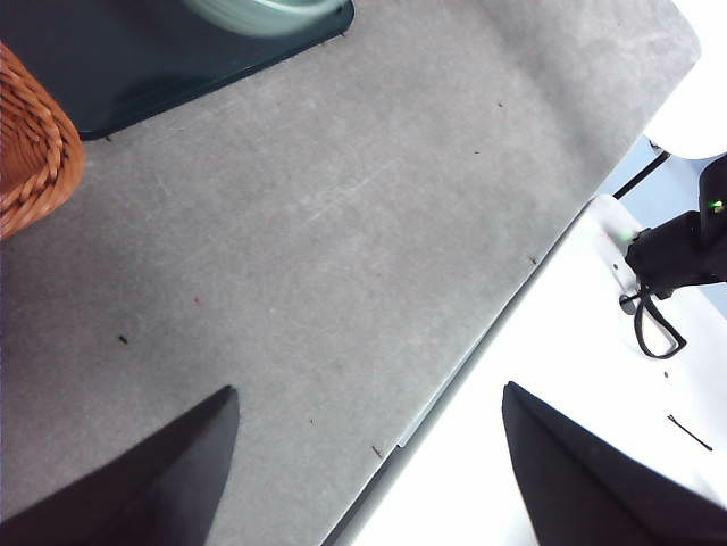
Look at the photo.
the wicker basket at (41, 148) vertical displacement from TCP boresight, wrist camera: 4.2 cm up
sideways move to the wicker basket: 14.9 cm left
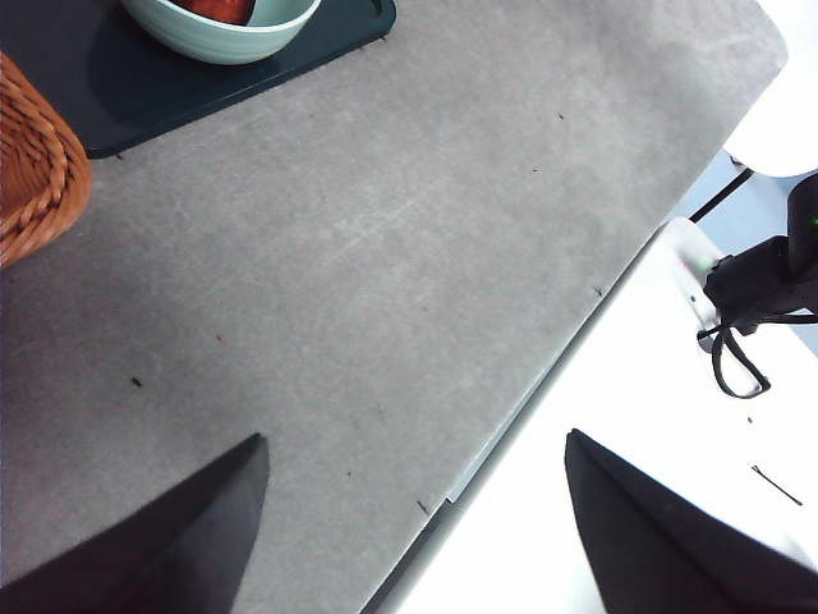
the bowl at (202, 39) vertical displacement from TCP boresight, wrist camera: 9.6 cm up
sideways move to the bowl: 11.5 cm left
